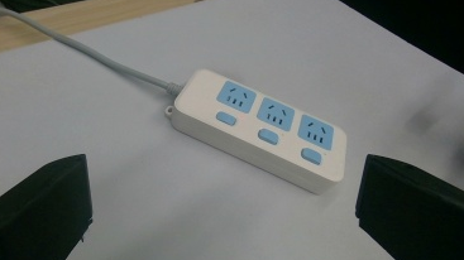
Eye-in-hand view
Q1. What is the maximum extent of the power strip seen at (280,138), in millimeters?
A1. 163 millimeters

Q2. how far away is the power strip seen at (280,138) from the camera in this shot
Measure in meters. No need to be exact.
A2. 0.25 meters

